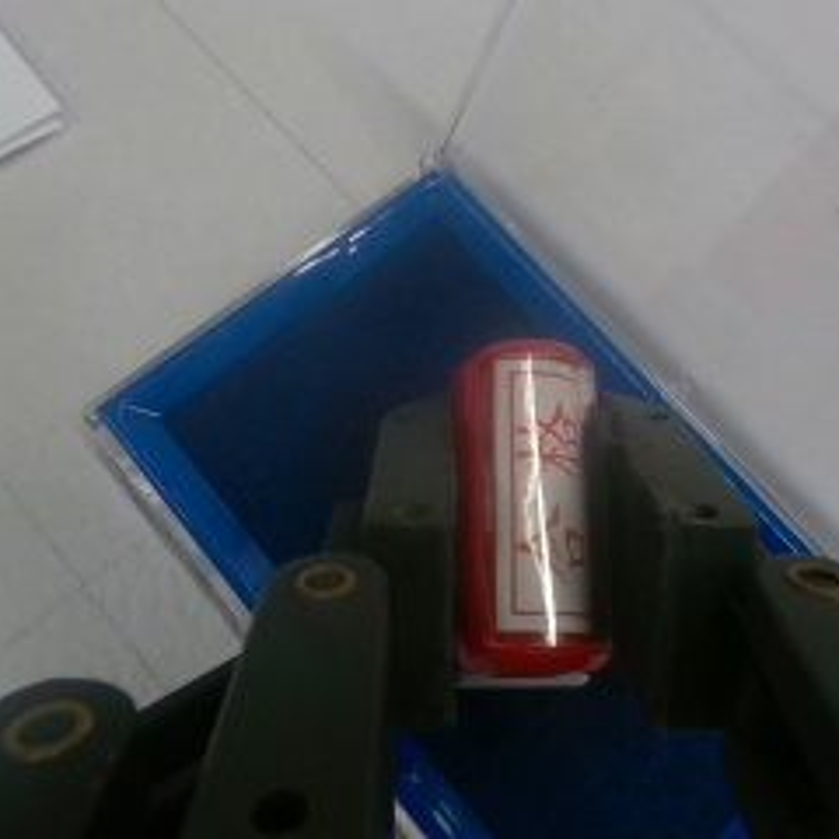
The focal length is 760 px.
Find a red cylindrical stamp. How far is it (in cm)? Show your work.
Pixel: (526, 382)
Opposite edges: (524, 340), (533, 676)
Size in pixels = √((533 - 524)² + (676 - 340)²) = 336 px
Physical size ≈ 4.2 cm
Distance = focal length × physical size / size in pixels = 760 × 4.2 / 336 = 9.5 cm
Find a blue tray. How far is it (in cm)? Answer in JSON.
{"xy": [239, 424], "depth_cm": 13.7}
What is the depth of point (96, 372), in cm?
15.4
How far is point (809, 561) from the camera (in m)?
0.07
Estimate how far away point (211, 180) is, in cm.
16.8
